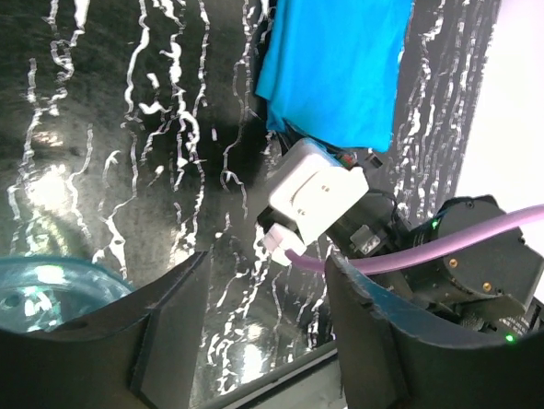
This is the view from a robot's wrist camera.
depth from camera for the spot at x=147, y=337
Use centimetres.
Along the camera's viewing axis, the spot at x=147, y=337 is 7.7 cm out.
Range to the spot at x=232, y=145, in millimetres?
The distance from the camera to the spot at x=232, y=145 is 337 mm.
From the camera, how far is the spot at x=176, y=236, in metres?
In camera coordinates, the spot at x=176, y=236 has a depth of 0.316 m.
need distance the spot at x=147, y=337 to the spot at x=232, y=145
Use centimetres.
The estimated distance from the spot at x=232, y=145 to the spot at x=147, y=337 is 27.3 cm.
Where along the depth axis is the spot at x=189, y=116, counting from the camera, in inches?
Measured from the camera, the spot at x=189, y=116 is 11.8 in away.
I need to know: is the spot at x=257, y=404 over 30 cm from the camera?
Yes.
